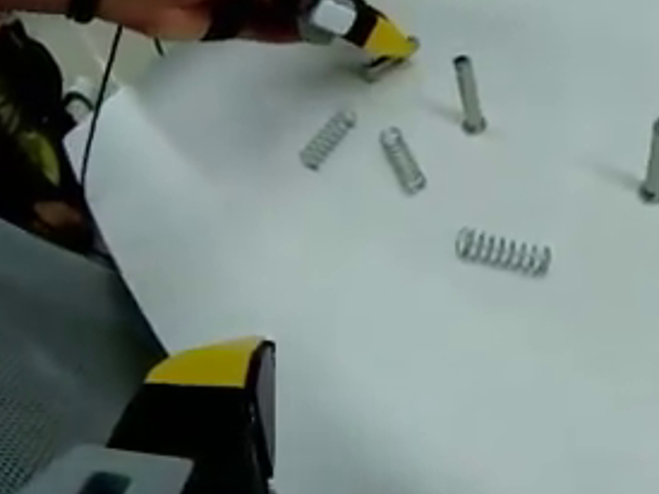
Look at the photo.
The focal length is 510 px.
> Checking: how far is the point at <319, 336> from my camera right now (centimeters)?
Close to 28.6 centimeters.
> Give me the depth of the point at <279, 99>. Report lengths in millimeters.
Looks like 439 millimeters.
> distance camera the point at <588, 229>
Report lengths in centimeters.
It's about 25.9 centimeters away.
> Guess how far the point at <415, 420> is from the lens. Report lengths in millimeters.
Roughly 240 millimeters from the viewpoint.
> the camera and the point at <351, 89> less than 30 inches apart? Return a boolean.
true
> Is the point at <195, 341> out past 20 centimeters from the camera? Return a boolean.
true
